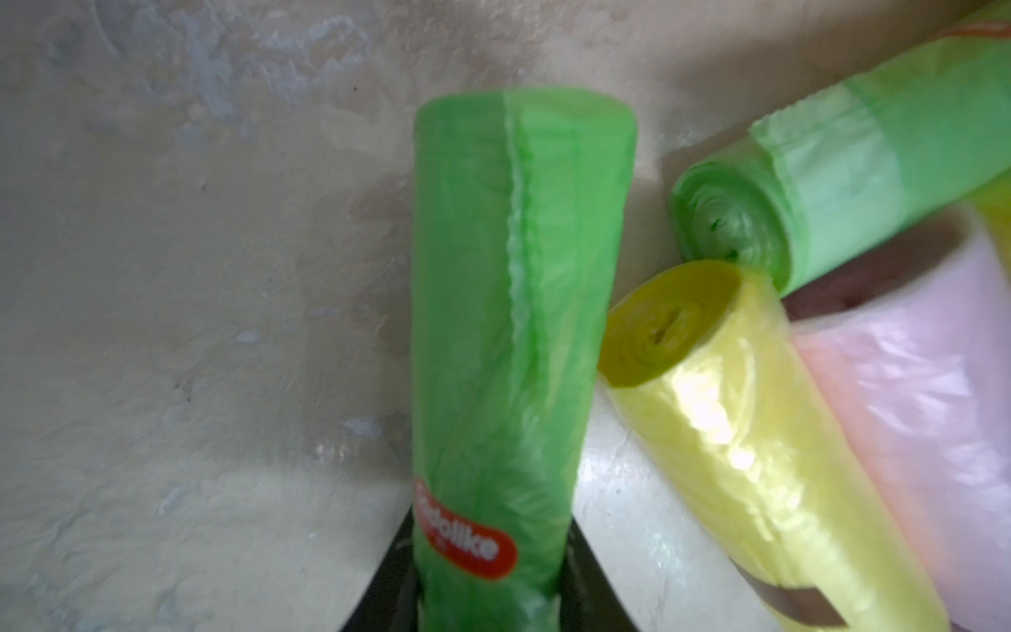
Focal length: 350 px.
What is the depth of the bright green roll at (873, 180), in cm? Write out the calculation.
Physical span: about 3.5 cm
Opposite edges: (826, 89), (900, 230)
Apparent span = sqrt((900 - 826)^2 + (230 - 89)^2) = 159 px
Depth = focal length * physical span / apparent span = 350 * 3.5 / 159 = 7.7 cm
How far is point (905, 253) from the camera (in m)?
0.09
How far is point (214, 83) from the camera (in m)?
0.09
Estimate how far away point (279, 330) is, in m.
0.10
